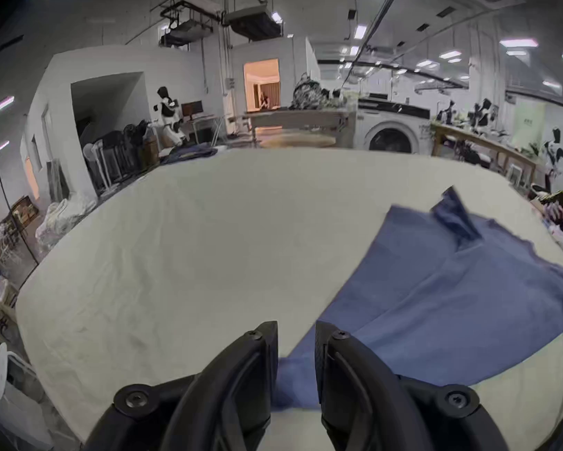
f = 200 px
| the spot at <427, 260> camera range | 26.5 cm |
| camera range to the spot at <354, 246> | 31.2 cm |
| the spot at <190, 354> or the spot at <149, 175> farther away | the spot at <149, 175> |
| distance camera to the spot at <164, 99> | 268.3 cm |
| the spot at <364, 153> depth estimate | 81.4 cm |
